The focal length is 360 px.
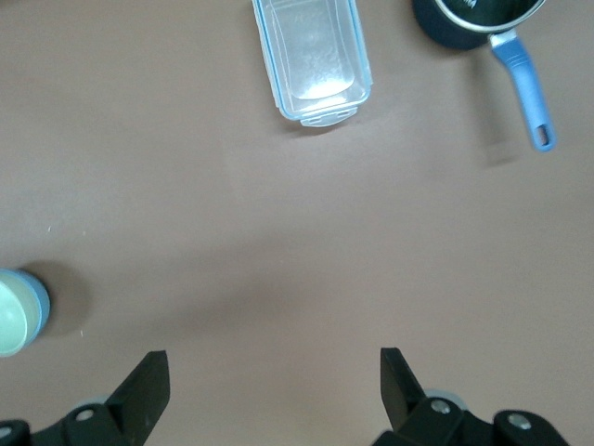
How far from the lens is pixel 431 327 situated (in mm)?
616

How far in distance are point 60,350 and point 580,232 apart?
3.022 ft

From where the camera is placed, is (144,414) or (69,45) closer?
(144,414)

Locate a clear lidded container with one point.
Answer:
[315, 58]

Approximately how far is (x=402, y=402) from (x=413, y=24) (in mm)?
596

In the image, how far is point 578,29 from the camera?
55.4 cm

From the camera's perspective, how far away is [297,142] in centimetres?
58.1

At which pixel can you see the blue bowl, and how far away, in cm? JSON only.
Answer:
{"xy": [42, 308], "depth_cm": 58.2}

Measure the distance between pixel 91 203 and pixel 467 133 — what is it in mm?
630

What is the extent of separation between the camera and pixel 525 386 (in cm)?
62.6

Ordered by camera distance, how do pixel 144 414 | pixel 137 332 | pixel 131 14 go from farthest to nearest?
pixel 137 332, pixel 131 14, pixel 144 414

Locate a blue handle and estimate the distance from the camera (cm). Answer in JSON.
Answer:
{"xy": [527, 85], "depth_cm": 49.7}

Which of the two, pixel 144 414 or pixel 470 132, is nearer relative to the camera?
pixel 144 414

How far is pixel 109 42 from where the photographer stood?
0.564 metres

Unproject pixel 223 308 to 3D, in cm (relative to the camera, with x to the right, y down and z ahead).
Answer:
(-13.1, 14.4, 61.8)

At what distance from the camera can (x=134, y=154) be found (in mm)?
587

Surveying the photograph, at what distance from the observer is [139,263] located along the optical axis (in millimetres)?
615

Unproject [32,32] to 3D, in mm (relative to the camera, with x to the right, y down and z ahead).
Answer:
(-423, -303, 564)

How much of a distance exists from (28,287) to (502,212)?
778mm

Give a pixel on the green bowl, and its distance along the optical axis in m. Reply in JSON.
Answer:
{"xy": [11, 317], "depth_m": 0.554}

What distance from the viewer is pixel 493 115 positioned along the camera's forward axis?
572 millimetres
